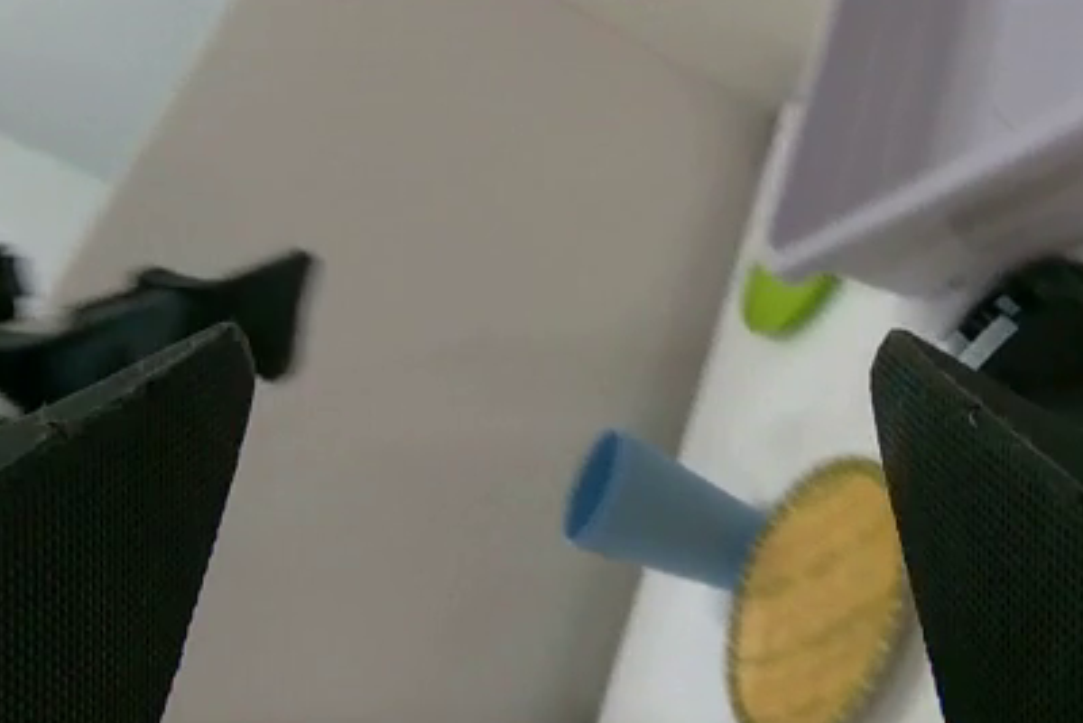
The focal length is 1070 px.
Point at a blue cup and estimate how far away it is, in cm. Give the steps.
Position in the image: (640, 507)
Opposite edges: (578, 478), (745, 561)
Size in pixels = sqrt((745 - 578)^2 + (561 - 478)^2) = 186 px
Actual size: about 13.0 cm
Depth = focal length * actual size / size in pixels = 1070 * 13.0 / 186 = 74.8 cm
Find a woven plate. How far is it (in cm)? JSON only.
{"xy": [821, 602], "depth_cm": 63.9}
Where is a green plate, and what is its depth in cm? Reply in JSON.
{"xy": [778, 304], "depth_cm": 88.6}
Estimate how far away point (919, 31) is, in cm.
80.4
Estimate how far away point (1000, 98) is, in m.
0.73
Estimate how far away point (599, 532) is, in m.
0.70
